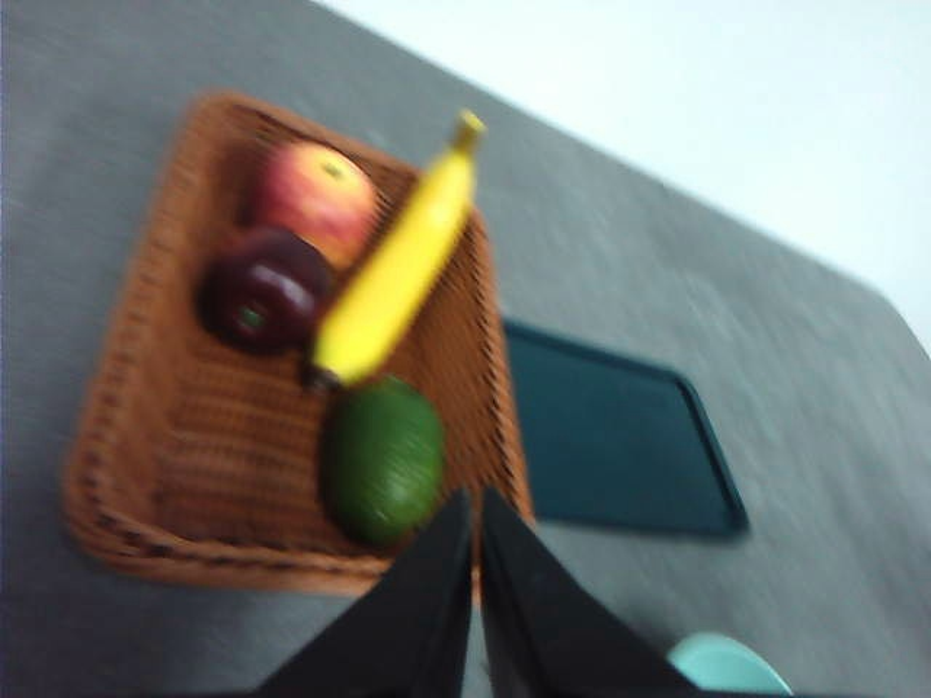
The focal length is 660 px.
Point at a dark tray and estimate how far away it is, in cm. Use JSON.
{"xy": [618, 452], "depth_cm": 48.8}
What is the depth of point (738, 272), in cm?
82.5
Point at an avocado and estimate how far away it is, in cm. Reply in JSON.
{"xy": [381, 460], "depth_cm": 29.9}
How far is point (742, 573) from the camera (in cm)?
48.4
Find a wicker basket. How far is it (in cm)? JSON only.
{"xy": [162, 438], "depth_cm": 29.5}
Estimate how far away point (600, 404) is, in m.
0.510
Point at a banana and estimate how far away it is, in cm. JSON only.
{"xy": [396, 261], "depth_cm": 38.7}
